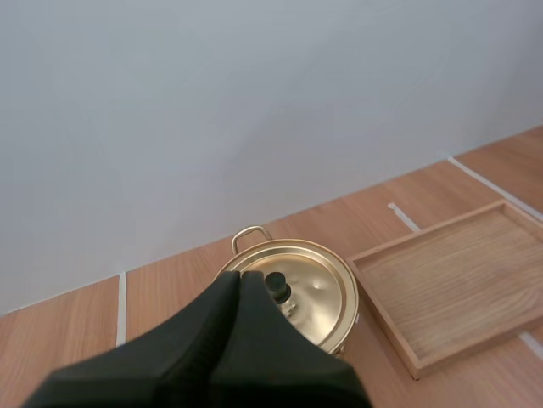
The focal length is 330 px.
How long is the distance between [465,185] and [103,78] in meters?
0.555

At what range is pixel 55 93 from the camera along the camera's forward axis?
0.358 meters

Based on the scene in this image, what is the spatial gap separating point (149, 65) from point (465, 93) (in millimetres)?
488

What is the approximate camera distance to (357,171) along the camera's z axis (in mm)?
564

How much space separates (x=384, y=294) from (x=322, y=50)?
32.2cm

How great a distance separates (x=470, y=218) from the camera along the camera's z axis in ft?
1.545

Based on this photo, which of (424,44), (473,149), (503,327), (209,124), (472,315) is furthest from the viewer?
(473,149)

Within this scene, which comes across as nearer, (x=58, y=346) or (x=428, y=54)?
(x=58, y=346)

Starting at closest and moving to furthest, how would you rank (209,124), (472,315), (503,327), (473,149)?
(503,327) → (472,315) → (209,124) → (473,149)

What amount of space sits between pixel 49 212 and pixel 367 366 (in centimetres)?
44.1

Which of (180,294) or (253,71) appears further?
(180,294)

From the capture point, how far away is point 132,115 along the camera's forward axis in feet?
1.302

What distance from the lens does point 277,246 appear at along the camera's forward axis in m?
0.419

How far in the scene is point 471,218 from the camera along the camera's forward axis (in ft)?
1.551

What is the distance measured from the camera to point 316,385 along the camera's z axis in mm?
47

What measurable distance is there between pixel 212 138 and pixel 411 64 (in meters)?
0.308

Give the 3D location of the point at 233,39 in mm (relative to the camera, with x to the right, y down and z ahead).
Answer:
(-51, -191, 384)

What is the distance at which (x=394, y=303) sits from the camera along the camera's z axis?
0.402 metres

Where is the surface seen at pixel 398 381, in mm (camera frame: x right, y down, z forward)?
(126, 186, 342)

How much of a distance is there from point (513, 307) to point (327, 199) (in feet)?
0.994

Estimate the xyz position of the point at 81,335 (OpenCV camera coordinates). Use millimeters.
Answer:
(-272, 183, 452)

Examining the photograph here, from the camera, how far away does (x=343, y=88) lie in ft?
1.530

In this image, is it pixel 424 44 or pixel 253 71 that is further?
pixel 424 44
